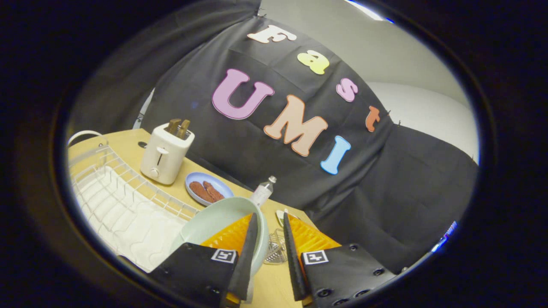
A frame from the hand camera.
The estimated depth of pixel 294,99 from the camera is 82.5 cm.
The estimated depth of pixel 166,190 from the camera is 34.4 cm.
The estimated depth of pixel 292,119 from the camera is 85.1 cm.
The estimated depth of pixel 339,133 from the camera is 97.1 cm.
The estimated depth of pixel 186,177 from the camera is 43.9 cm.
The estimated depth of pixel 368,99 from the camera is 101.2 cm.
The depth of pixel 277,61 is 73.2 cm.
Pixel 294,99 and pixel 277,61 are 35.1 cm apart.
